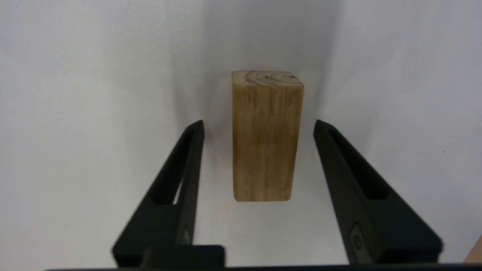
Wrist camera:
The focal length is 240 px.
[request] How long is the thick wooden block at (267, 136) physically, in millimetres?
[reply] 65 millimetres
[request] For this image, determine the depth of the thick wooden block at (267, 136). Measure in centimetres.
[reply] 10.9 centimetres
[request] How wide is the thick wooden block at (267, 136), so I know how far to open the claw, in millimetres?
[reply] 30 millimetres
